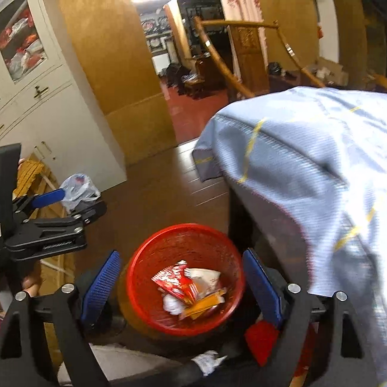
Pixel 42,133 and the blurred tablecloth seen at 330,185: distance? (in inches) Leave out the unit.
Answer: 51.4
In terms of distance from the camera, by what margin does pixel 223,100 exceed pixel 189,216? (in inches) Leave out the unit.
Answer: 55.8
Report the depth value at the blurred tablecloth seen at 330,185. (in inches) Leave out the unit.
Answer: 4.8
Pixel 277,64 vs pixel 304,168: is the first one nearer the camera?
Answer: no
